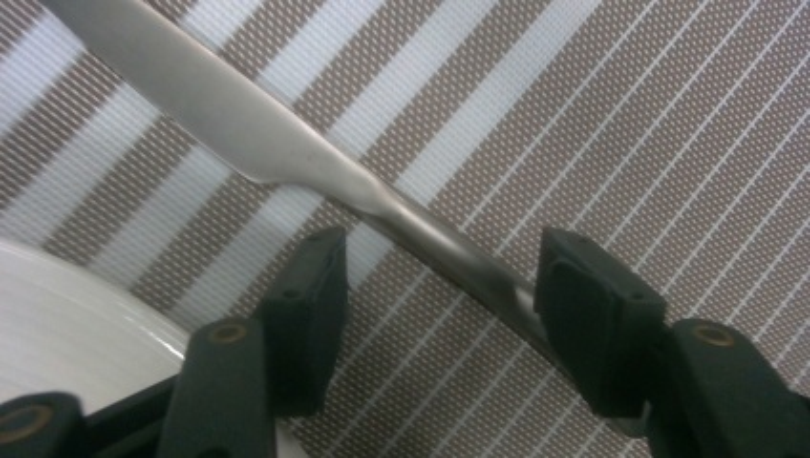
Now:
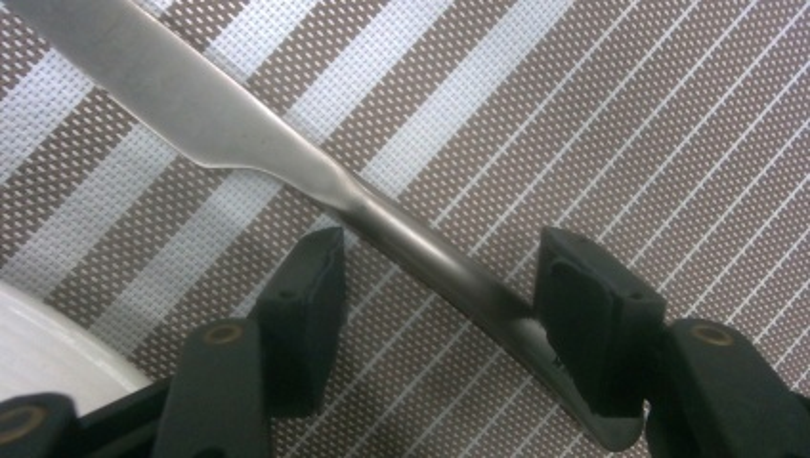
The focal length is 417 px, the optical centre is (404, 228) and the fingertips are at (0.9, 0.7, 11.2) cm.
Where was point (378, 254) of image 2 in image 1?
[411, 257]
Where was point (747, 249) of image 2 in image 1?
[748, 244]
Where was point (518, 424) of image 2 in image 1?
[544, 414]
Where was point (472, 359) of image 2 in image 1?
[500, 353]
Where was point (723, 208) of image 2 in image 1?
[723, 208]
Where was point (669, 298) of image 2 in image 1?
[673, 297]
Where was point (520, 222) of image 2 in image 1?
[539, 225]
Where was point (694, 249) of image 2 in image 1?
[699, 245]
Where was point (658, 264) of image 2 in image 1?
[666, 261]
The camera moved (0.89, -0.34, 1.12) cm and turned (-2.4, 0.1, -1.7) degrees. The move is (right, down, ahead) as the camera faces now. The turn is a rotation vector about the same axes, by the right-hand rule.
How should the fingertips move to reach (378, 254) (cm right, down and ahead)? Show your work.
Same point in image 1: (411, 257)
Lens distortion: small
Corrected for the turn = (411, 257) rotated by (2.4, -0.1, 1.7) degrees = (410, 240)
Parallax in x = 410 - 378 = 32 px
Pixels from centre = 410 - 404 = 6 px
Depth = (focal length * move right - pixels from centre * move ahead) / parallax = (417 * 0.89 - 6 * 1.12) / 32 = (371.13 - 6.72) / 32 = 364.41 / 32 = 11.4 cm
Right of the camera = (x - centre x) * depth / focal length = (378 - 404) * 11.4 / 417 = -0.7 cm
Down from the camera = (y - centre y) * depth / focal length = (254 - 228) * 11.4 / 417 = 0.7 cm
Offset = (right, down, depth) - fingertips = (-0.7, 0.7, 11.4) - (0.9, 0.7, 11.2) = (-1.6, 0.0, 0.2) cm
Between the fingers? yes
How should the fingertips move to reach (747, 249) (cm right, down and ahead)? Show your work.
Same point in image 1: (748, 244)
Lens distortion: small
Corrected for the turn = (748, 244) rotated by (2.4, -0.1, 1.7) degrees = (746, 237)
Parallax in y = 237 - 249 = -12 px
Pixels from centre = 237 - 228 = 9 px
Depth = (focal length * move down - pixels from centre * move ahead) / parallax = (417 * (-0.34) - 9 * 1.12) / (-12) = (-141.78 - 10.08) / (-12) = -151.86 / (-12) = 12.7 cm
Right of the camera: about 10.6 cm
Down from the camera: about 0.6 cm
Offset = (right, down, depth) - fingertips = (10.6, 0.6, 12.7) - (0.9, 0.7, 11.2) = (9.7, -0.1, 1.5) cm
Between the fingers? no
